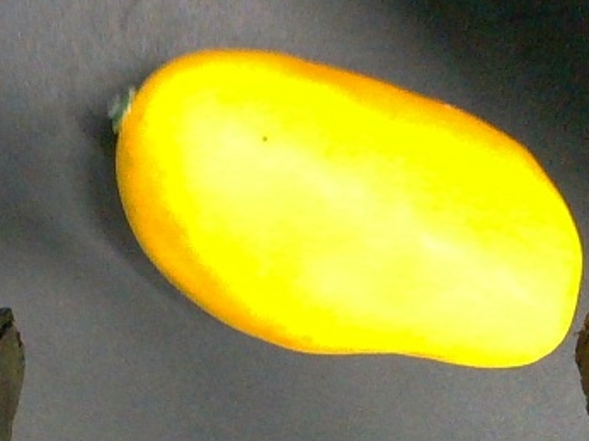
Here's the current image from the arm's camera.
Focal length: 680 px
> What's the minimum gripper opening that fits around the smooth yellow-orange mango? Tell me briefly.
The real width of the smooth yellow-orange mango is roughly 5.8 cm.
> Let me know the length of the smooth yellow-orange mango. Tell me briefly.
Physically, the smooth yellow-orange mango is about 9.8 cm in length.
